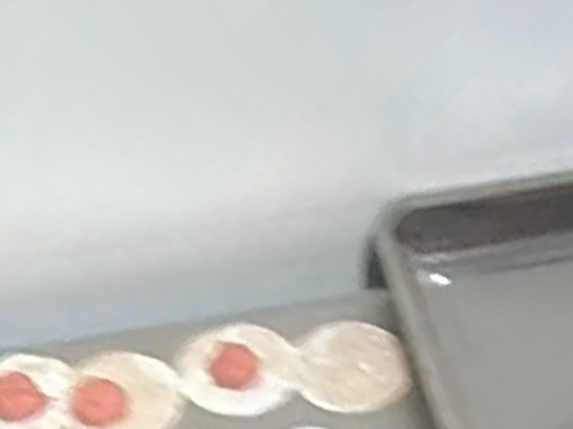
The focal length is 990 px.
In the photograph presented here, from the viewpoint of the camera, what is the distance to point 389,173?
2.468ft

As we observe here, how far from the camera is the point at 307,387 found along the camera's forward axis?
2.243 ft

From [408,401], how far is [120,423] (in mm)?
193

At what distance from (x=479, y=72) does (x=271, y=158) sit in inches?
6.68

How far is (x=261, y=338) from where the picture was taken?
0.717 meters

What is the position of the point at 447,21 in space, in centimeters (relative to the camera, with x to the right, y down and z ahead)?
(11.4, -13.6, 69.4)

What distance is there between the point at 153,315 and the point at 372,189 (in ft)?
0.650

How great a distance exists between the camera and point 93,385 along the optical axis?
0.678 m

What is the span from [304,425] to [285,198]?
188mm

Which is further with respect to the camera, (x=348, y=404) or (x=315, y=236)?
(x=315, y=236)

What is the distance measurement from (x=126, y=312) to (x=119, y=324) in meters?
0.011

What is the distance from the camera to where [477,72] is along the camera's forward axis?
711 mm

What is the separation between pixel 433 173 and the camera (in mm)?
747

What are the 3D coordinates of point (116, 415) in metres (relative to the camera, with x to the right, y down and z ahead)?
(-0.113, 0.134, 0.669)

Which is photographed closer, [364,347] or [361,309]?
[364,347]

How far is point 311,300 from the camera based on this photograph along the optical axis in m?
0.779

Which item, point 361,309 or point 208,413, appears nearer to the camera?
point 208,413

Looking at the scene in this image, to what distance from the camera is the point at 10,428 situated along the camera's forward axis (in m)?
0.675

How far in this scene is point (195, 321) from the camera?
78.2 centimetres

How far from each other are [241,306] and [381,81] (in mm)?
210

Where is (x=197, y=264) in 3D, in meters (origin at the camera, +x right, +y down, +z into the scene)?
(-0.069, 0.039, 0.780)
